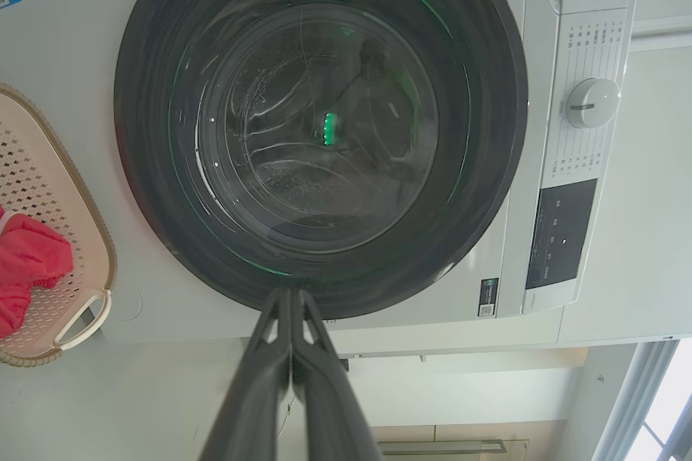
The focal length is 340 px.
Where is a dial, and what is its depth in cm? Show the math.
Location: (591, 103)
Opposite edges: (565, 103), (618, 103)
Size in the image = 618 - 565 = 53 px
Real size ≈ 5.5 cm
Distance from the camera = focal length · real size / size in the image = 340 · 5.5 / 53 = 35.3 cm
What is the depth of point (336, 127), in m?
0.407
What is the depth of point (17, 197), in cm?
38.1
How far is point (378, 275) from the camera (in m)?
0.413
